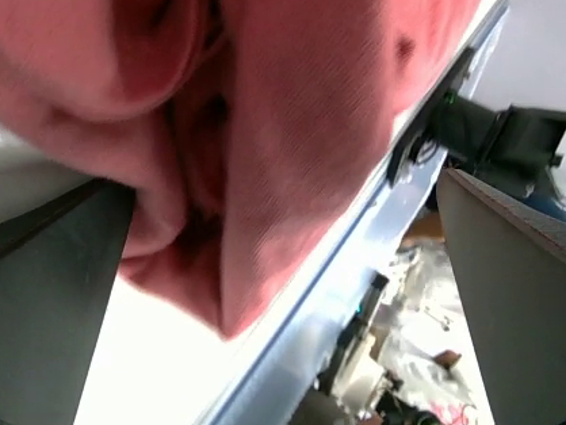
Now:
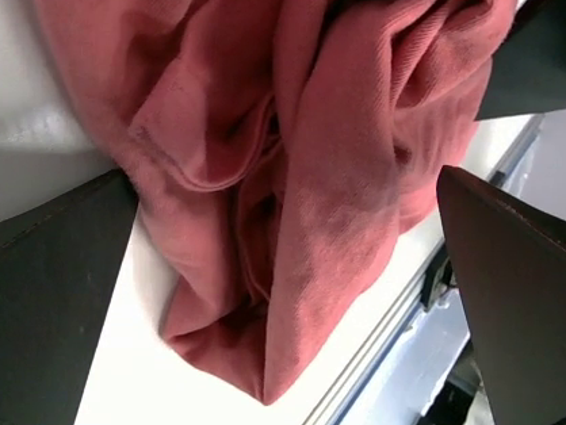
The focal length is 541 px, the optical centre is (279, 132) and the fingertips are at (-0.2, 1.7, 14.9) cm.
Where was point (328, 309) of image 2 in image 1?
[298, 246]
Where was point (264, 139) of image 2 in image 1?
[205, 26]
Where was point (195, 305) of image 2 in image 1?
[144, 225]
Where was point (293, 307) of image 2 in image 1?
[253, 250]
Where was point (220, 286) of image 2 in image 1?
[167, 209]
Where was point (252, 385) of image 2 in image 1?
[209, 314]
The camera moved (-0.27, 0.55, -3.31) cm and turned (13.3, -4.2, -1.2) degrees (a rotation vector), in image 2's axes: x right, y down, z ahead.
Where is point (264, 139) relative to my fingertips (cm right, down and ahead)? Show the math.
In image 1: (205, 26)
Lens distortion: small
Without the rotation = (205, 26) rotated by (-13.3, 4.2, 1.2) degrees = (247, 152)
Disparity in x = 247 − 264 = -17 px
Pixels from centre = 247 − 279 = -32 px
Depth = (focal length × move right − pixels from centre × move ahead) / disparity = (541 × (-0.27) − (-32) × (-3.31)) / (-17) = (-146.07 − 105.92) / (-17) = -251.99 / (-17) = 14.8 cm
Right of the camera = (x − centre x) × depth / focal length = (264 − 279) × 14.8 / 541 = -0.4 cm
Down from the camera = (y − centre y) × depth / focal length = (139 − 132) × 14.8 / 541 = 0.2 cm
From the fingertips = (right, down, depth) − fingertips = (-0.4, 0.2, 14.8) − (-0.2, 1.7, 14.9) = (-0.2, -1.5, -0.1) cm
Would closing now pinch that exact spot? maybe
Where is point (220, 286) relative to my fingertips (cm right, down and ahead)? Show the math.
In image 1: (167, 209)
Lens distortion: small
Without the rotation = (167, 209) rotated by (-13.3, 4.2, 1.2) degrees = (199, 340)
Disparity in y = 340 − 286 = 54 px
Pixels from centre = 340 − 132 = 208 px
Depth = (focal length × move down − pixels from centre × move ahead) / disparity = (541 × 0.55 − 208 × (-3.31)) / 54 = (297.55 − (-688.48)) / 54 = 986.03 / 54 = 18.3 cm
Right of the camera = (x − centre x) × depth / focal length = (220 − 279) × 18.3 / 541 = -2.0 cm
Down from the camera = (y − centre y) × depth / focal length = (286 − 132) × 18.3 / 541 = 5.2 cm
From the fingertips = (right, down, depth) − fingertips = (-2.0, 5.2, 18.3) − (-0.2, 1.7, 14.9) = (-1.8, 3.5, 3.4) cm
Would closing now pinch that exact spot? no
